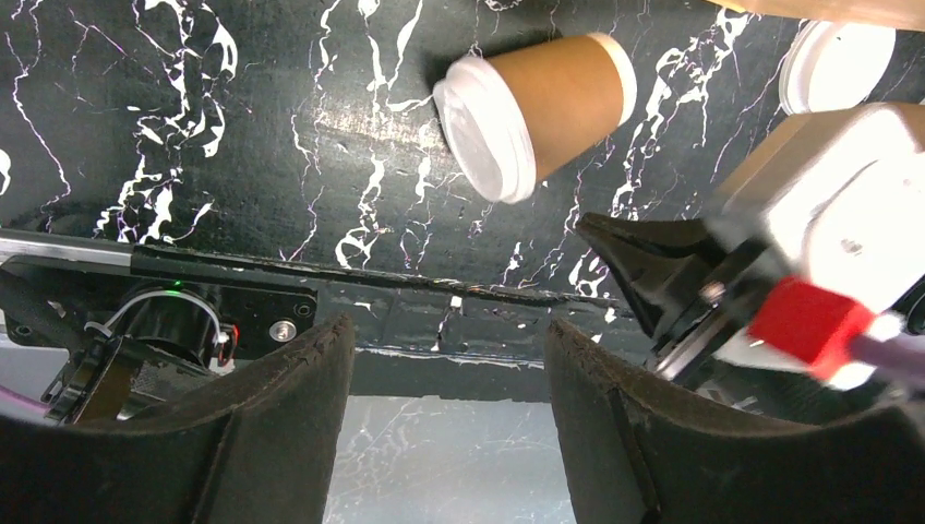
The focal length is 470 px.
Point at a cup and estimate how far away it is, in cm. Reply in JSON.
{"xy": [535, 103], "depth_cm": 25.1}
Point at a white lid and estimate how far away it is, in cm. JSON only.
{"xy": [839, 55], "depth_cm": 35.5}
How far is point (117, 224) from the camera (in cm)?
30.5
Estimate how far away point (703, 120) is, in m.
0.376
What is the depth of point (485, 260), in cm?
39.4
